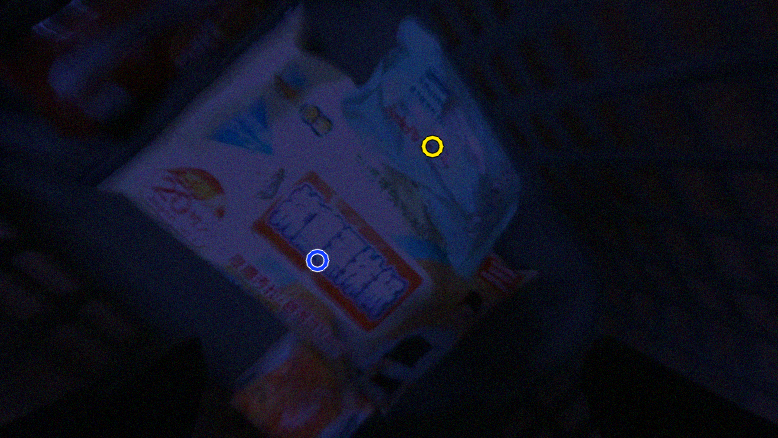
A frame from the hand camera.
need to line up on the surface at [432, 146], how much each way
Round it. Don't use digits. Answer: two centimetres right, one centimetre up
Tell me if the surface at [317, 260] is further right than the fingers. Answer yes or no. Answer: no
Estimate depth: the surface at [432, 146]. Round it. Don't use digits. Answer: twenty-one centimetres
